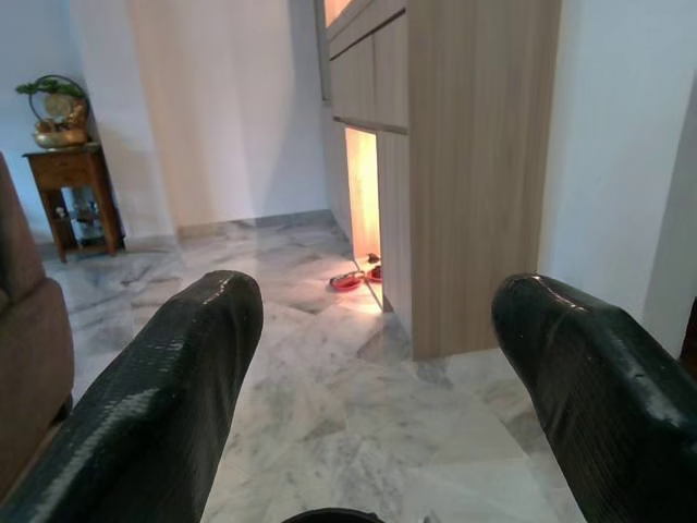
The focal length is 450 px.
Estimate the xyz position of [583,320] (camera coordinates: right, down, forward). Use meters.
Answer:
(0.038, 0.010, 0.072)

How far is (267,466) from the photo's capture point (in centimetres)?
110.9

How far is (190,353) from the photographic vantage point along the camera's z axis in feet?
0.21

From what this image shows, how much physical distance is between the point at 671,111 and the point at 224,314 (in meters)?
1.13

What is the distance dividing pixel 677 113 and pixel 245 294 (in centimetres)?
111.4

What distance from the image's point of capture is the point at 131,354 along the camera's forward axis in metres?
0.07

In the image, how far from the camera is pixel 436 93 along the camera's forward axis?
3.914 feet

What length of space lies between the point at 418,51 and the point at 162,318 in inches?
48.17

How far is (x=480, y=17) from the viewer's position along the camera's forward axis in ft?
3.77

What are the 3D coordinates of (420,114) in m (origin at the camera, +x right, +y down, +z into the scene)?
(0.190, -0.392, 1.207)

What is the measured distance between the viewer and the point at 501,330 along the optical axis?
102 millimetres

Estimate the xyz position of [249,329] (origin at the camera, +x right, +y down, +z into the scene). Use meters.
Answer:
(-0.022, 0.015, 0.097)

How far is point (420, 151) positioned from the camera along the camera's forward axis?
1.25 m

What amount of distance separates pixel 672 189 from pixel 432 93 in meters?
0.60

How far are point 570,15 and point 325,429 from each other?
1274 millimetres

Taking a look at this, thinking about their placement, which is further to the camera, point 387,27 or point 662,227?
point 387,27

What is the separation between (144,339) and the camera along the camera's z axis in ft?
0.23

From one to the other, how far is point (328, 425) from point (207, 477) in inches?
48.27

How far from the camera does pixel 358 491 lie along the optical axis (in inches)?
40.35
